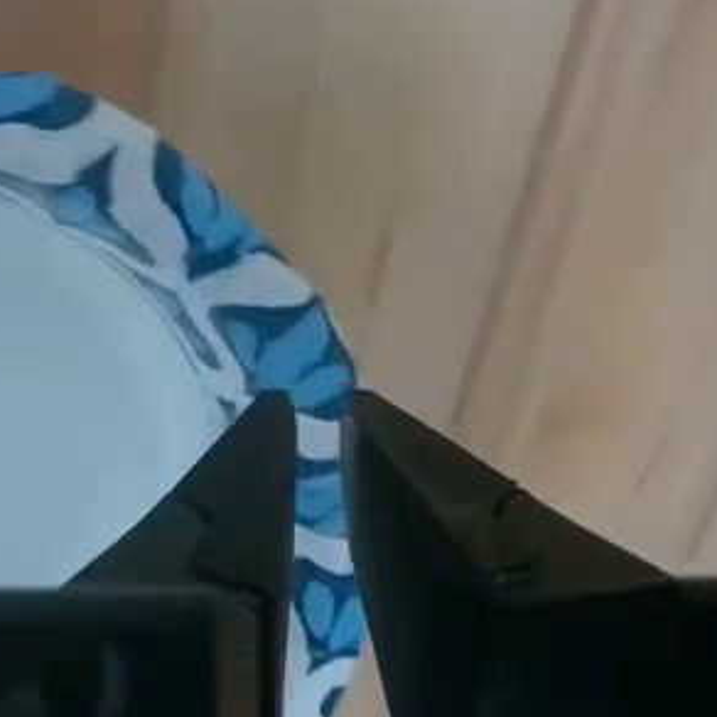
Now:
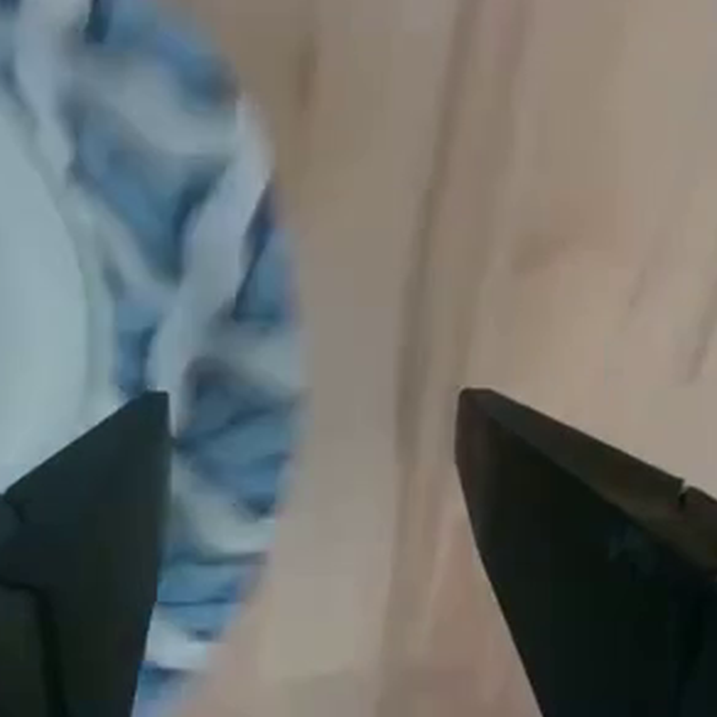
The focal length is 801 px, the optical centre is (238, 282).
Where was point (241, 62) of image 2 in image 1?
[330, 246]
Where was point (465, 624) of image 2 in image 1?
out of view
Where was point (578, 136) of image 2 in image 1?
[603, 332]
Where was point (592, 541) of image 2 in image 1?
on the gripper
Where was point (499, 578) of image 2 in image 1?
on the gripper
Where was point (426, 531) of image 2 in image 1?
hidden
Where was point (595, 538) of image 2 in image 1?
on the gripper
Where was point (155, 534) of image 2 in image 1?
on the gripper
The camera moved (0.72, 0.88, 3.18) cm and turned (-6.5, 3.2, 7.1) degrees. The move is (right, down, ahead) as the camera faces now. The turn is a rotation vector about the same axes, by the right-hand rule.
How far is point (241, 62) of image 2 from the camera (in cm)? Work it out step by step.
Match in image 1: (330, 246)
Lens distortion: small
Corrected for the turn = (330, 246) rotated by (6.5, -3.2, -7.1) degrees = (275, 146)
Disparity in y = 146 − 62 = 84 px
Pixels from centre = 146 − 282 = -136 px
Depth = (focal length × move down − pixels from centre × move ahead) ÷ disparity = (801 × 0.88 − (-136) × 3.18) ÷ 84 = (704.88 − (-432.48)) ÷ 84 = 1137.36 ÷ 84 = 13.5 cm
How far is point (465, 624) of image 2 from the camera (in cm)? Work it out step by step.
Match in image 1: out of view, so can't triangulate
Depth ≈ 20.7 cm
